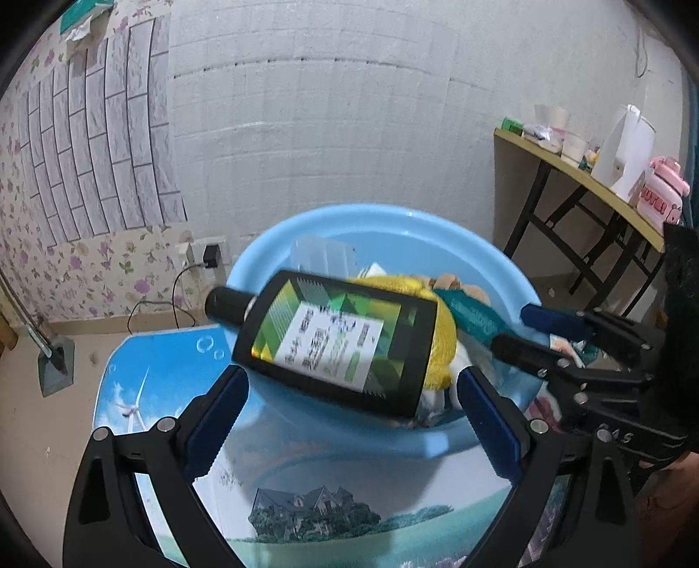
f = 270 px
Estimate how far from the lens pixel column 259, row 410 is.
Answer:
0.206 m from the camera.
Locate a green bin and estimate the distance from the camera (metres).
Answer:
I'd need a view that shows the green bin, and this one doesn't.
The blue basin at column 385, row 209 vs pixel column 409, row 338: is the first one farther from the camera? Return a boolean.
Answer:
True
